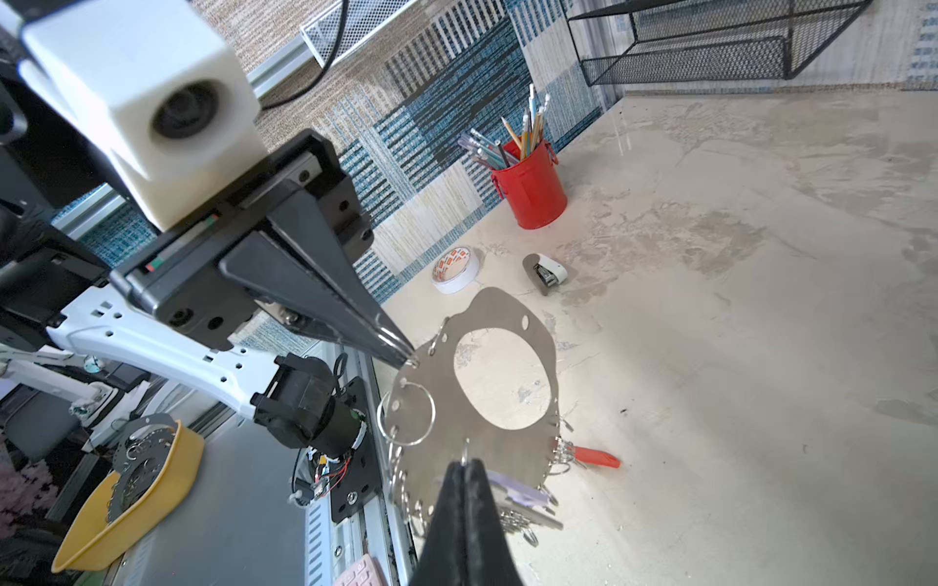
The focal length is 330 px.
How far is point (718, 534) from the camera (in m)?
0.23
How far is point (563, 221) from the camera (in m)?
0.54
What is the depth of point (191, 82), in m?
0.08
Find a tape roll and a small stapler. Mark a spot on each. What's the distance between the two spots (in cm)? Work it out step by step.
Tape roll: at (456, 269), depth ≈ 57.2 cm
Small stapler: at (545, 271), depth ≈ 45.4 cm
Difference across the image ≈ 12.7 cm
Depth difference = 57.2 − 45.4 = 11.8 cm
Straight-line distance = √(difference across the image² + depth difference²) = √(12.7² + 11.8²) = 17.3 cm
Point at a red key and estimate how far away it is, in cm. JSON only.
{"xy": [597, 456], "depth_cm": 29.5}
